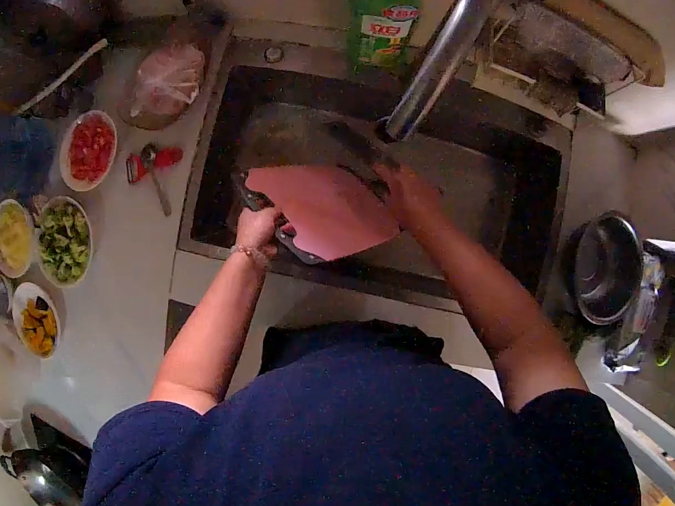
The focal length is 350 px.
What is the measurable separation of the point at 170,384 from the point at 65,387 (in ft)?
1.95

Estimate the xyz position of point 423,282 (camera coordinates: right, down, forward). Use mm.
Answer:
(162, 54, 636)

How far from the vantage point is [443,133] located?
0.65m

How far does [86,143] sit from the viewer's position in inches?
21.62

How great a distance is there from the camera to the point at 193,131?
1.926 ft

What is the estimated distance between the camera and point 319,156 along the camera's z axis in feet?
2.48

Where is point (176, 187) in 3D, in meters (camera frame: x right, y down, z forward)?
(-0.304, -0.125, 0.597)

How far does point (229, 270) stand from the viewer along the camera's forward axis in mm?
415

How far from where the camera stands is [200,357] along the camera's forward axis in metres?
0.36

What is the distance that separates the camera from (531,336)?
302 millimetres

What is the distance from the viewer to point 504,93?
0.48 m

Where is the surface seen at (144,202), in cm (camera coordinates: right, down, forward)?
(-37.6, -10.2, 59.9)

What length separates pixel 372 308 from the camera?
0.59m
